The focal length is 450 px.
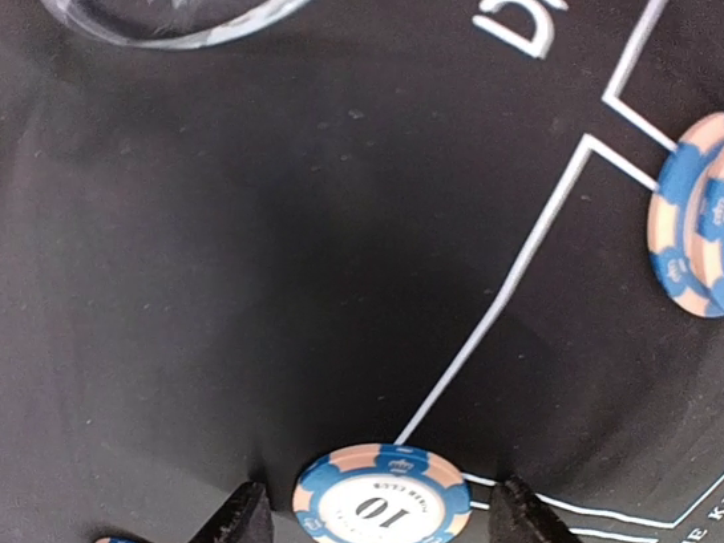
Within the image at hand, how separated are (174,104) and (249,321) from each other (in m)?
0.039

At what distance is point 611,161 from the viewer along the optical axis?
0.206ft

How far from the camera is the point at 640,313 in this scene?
7.2cm

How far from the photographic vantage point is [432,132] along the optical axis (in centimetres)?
6.3

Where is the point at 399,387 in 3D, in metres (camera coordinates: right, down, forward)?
(0.007, 0.021, 0.080)

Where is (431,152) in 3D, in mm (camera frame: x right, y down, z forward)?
(10, -18, 65)

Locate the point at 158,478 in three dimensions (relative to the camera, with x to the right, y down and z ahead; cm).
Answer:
(-5.0, 5.1, 9.6)

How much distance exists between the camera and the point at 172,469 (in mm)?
94

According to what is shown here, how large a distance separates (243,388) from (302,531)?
0.152ft

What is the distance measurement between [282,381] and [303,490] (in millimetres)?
28

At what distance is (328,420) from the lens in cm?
8.4

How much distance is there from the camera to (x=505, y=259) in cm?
7.0

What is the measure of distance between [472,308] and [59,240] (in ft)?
0.254

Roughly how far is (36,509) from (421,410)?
5.32 inches

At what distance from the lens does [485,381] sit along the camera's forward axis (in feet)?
0.259

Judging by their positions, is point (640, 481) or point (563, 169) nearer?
point (563, 169)

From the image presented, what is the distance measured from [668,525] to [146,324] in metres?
0.146

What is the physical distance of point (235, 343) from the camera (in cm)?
7.9

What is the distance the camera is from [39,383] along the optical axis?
0.288 ft

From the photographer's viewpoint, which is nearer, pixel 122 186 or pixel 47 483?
pixel 122 186
